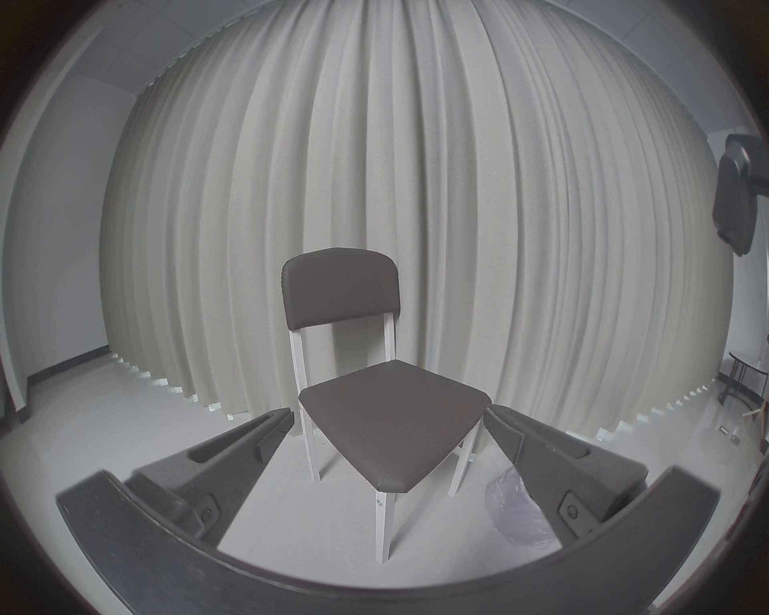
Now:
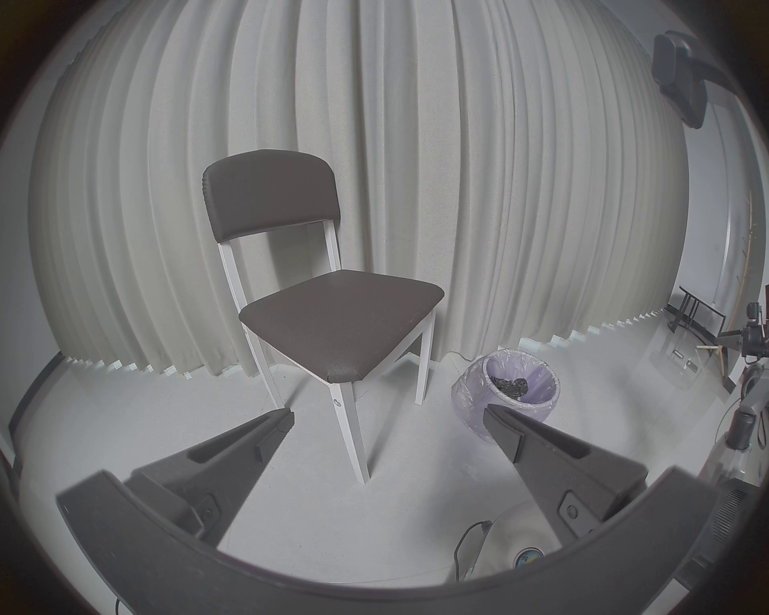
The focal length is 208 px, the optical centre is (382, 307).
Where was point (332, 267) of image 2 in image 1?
[387, 356]
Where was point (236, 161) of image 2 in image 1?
[312, 259]
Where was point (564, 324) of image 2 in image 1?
[611, 417]
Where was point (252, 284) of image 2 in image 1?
[310, 356]
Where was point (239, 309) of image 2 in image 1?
[299, 390]
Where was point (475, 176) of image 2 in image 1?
[530, 277]
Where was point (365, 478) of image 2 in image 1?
[384, 559]
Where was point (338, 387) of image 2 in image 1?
[384, 494]
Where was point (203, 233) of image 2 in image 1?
[273, 305]
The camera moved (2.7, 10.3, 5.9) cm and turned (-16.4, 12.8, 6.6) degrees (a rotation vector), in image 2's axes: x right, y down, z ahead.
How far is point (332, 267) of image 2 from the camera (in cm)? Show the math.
Match in image 1: (387, 356)
Lens distortion: small
Corrected for the turn = (387, 356) rotated by (16.4, -12.8, -6.6) degrees = (342, 298)
Shift in y = 298 - 267 = 31 px
Pixels from centre = 298 - 307 = -9 px
Depth = (focal length · move down - pixels from centre · move ahead) / shift = (208 · 10.3 - (-9) · 5.9) / 31 = (2142.4 - (-53.1)) / 31 = 2195.5 / 31 = 70.8 cm
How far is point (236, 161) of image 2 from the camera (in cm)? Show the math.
Match in image 1: (312, 259)
Lens distortion: too large to triangulate
Depth by eye ≈ 35.4 cm
